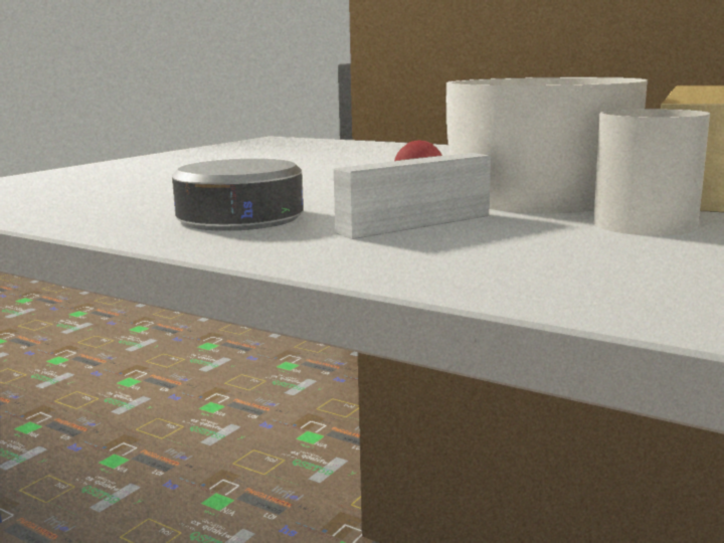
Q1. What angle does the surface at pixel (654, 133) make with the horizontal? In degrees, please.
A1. 90

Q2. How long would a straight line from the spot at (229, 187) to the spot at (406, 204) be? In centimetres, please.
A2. 10.8

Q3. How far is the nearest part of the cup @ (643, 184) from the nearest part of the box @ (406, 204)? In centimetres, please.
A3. 6.6

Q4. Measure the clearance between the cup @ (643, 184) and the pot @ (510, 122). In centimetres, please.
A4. 0.7

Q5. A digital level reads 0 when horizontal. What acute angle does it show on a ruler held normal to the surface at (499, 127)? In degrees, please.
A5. 3

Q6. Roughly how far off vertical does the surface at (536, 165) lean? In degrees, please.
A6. 10

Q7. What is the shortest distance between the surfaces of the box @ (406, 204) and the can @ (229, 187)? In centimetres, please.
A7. 4.2

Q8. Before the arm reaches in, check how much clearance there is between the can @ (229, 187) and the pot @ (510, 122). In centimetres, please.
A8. 10.9

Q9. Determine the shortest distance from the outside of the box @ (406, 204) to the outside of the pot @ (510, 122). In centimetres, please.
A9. 0.7

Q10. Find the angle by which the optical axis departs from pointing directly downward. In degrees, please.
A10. 74

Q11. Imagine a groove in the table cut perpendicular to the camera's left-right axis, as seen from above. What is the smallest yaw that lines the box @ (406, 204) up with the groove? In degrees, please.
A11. 57

